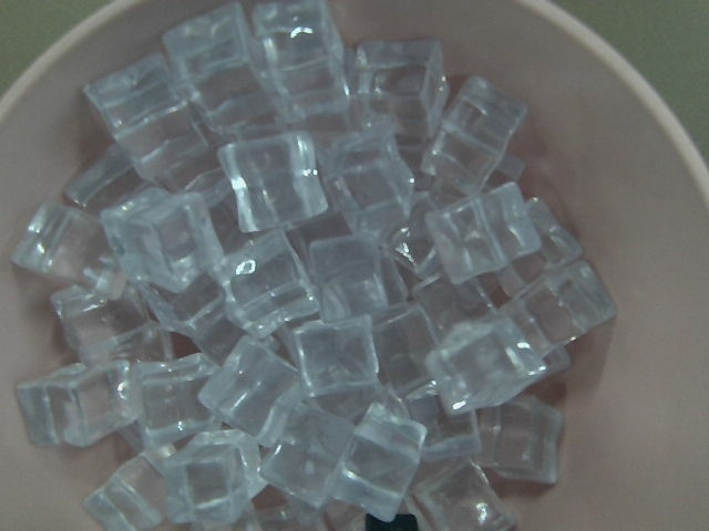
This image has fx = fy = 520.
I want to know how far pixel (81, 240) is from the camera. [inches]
6.1 inches

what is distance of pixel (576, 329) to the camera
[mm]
161 millimeters

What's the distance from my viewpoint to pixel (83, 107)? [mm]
145 millimeters

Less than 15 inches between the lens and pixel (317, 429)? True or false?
True

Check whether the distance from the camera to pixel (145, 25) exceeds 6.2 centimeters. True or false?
True

